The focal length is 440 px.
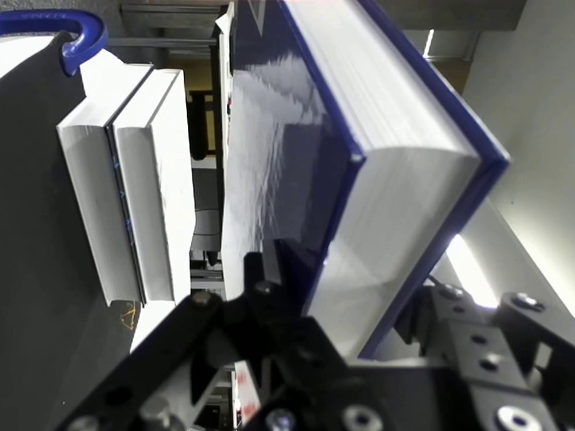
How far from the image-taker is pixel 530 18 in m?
2.694

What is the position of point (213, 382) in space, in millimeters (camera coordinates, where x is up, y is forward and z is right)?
(-45, 117, -20)

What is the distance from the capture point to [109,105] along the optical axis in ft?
1.342

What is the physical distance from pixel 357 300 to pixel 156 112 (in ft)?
1.069

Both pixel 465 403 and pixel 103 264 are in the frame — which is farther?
pixel 103 264

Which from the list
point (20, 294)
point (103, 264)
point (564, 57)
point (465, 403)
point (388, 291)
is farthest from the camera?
point (564, 57)

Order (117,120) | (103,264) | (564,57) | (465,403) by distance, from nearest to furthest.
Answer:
(465,403), (117,120), (103,264), (564,57)

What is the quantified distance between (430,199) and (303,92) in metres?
0.049

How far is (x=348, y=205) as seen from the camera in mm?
105

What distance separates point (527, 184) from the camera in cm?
270.5

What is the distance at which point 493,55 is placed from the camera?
3025 mm

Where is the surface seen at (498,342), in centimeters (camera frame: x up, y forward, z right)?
(-2.8, 10.0, 4.6)

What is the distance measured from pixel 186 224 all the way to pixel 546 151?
8.406 feet

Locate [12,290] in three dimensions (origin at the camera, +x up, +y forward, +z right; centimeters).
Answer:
(-5.7, 31.2, -20.6)

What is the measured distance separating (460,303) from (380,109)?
58 millimetres

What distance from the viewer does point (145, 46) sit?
161.5cm

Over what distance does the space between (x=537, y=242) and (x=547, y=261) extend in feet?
0.420

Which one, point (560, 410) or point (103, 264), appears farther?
point (103, 264)

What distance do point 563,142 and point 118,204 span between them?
8.624 feet

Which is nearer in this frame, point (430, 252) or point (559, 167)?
point (430, 252)

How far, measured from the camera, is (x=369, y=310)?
138mm

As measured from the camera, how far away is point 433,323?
4.62 inches

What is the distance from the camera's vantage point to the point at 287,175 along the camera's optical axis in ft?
0.477
